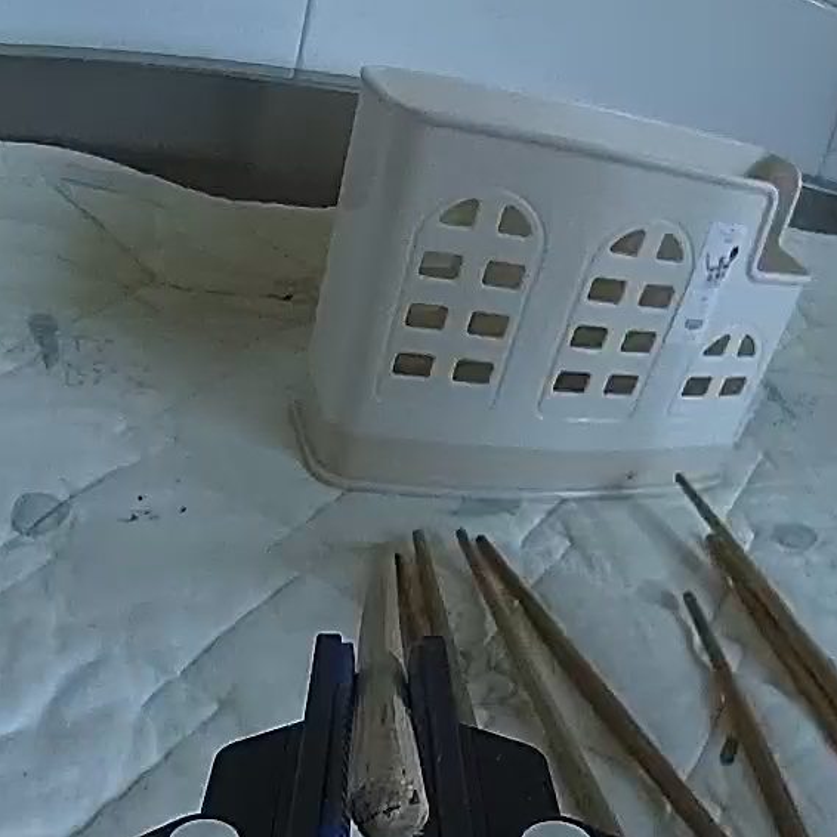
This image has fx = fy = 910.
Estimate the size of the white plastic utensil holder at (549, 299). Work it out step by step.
True span ≈ 15.7 cm
Edge pixels: (524, 496), (598, 109)
Apparent span = √((598 − 524)² + (496 − 109)²) = 394 px
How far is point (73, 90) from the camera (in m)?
0.371
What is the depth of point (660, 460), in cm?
37.3
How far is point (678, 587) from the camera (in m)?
0.329
